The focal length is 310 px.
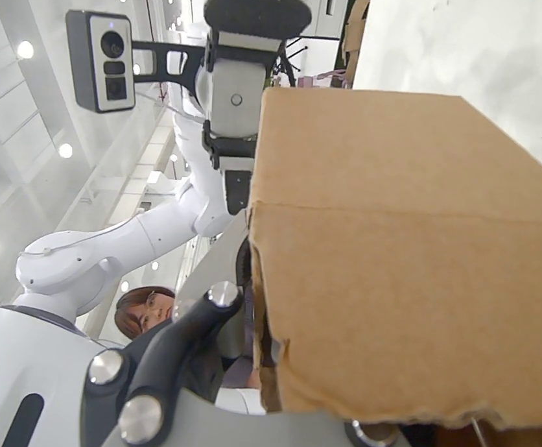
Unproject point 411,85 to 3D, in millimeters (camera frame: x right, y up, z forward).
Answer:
(147, 148, 316)

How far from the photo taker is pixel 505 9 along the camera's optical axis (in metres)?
0.183

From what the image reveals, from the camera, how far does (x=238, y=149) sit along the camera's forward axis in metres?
0.230

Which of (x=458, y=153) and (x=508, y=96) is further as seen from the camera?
(x=508, y=96)

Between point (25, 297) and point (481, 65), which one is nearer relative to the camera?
point (481, 65)

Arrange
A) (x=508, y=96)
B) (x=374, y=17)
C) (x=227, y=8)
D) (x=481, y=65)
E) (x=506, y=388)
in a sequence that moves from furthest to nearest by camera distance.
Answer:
(x=374, y=17)
(x=481, y=65)
(x=508, y=96)
(x=227, y=8)
(x=506, y=388)

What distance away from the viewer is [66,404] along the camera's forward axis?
341 millimetres

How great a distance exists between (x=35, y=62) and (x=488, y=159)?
596.3 cm

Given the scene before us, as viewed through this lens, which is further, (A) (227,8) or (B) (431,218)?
(A) (227,8)

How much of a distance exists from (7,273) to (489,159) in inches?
222.19

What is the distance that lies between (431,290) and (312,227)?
25 mm

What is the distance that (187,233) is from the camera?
0.528m

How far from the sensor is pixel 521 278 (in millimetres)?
58

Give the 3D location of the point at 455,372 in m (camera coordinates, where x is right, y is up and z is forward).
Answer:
(0.030, -0.025, 0.051)

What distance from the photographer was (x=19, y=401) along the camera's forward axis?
1.030 feet

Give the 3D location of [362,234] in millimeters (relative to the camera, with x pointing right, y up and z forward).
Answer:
(18, -2, 63)

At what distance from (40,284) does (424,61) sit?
59.2 cm

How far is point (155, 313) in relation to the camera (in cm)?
99.5

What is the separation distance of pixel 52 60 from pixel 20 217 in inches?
93.27

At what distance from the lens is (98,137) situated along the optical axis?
5.624 metres

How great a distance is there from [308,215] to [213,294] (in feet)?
0.122

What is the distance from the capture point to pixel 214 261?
10.0 cm

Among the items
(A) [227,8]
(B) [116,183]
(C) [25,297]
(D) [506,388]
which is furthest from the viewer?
(B) [116,183]
